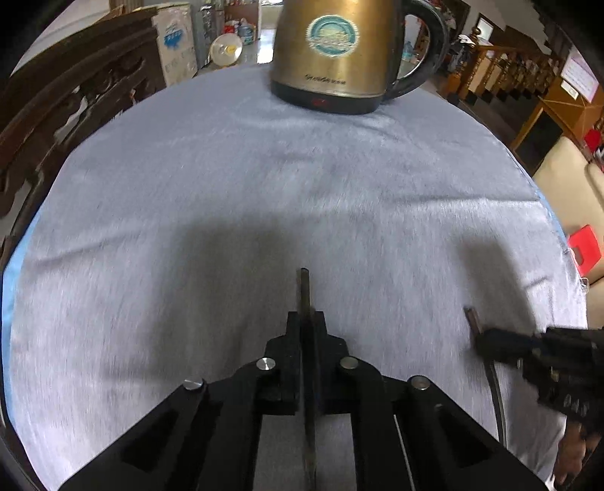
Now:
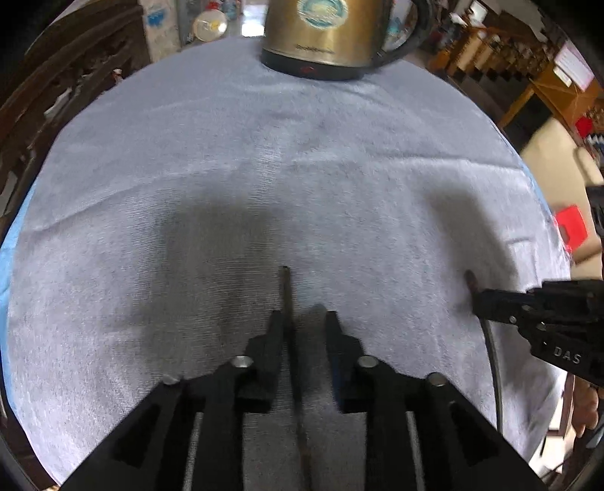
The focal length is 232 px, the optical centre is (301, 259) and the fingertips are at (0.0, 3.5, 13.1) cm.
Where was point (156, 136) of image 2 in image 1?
[159, 174]
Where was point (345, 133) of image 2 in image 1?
[358, 176]
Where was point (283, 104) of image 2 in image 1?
[292, 143]
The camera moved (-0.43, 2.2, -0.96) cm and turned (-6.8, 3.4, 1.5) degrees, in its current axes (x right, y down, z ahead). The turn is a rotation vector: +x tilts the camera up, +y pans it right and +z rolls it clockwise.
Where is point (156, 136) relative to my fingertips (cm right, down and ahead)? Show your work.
Match in image 1: (159, 174)
Lens distortion: too large to triangulate
Estimated depth ≈ 16.3 cm
Right of the camera ≈ -13.6 cm
Down from the camera ≈ -11.5 cm
From the fingertips = (right, down, depth) − fingertips = (-13.6, -11.5, 16.3) − (0.0, 3.5, 13.1) = (-13.6, -15.0, 3.2) cm
Between the fingers? no
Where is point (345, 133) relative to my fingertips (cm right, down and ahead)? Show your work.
Match in image 1: (358, 176)
Lens distortion: too large to triangulate
Estimated depth ≈ 19.0 cm
Right of the camera ≈ 4.1 cm
Down from the camera ≈ -11.7 cm
From the fingertips = (right, down, depth) − fingertips = (4.1, -11.7, 19.0) − (0.0, 3.5, 13.1) = (4.1, -15.2, 5.9) cm
Between the fingers? no
